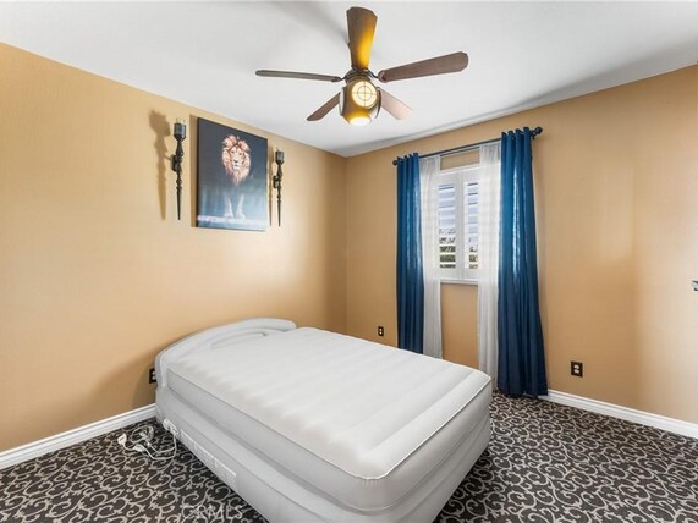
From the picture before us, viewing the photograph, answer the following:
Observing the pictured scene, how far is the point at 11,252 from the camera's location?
2097mm

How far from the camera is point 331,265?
440cm

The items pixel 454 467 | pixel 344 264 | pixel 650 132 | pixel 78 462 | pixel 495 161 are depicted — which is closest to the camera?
pixel 454 467

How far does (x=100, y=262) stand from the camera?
8.13 ft

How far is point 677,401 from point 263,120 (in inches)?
156

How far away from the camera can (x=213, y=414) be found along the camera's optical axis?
1.97 m

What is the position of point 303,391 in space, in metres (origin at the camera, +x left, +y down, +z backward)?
(0.25, 0.71, -1.91)

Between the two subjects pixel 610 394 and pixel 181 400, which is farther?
pixel 610 394

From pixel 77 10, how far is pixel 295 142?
223 cm

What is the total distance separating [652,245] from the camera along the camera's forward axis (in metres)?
2.67

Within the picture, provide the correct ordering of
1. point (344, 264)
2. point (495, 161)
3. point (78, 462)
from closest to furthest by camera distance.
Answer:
point (78, 462)
point (495, 161)
point (344, 264)

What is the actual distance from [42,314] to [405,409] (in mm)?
2374

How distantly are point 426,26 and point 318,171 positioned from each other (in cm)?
230

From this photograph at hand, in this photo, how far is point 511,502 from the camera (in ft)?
6.17

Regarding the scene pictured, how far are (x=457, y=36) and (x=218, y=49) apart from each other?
1.50 meters

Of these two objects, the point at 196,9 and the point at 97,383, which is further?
the point at 97,383

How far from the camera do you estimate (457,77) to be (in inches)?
104

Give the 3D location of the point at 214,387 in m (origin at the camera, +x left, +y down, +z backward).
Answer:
(0.79, 0.74, -2.03)

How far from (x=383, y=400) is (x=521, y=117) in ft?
9.20

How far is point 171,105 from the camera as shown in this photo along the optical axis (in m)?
2.85

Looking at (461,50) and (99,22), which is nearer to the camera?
(99,22)

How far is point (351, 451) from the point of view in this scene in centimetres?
144

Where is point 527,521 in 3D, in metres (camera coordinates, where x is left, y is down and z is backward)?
(-0.87, 1.28, -1.76)
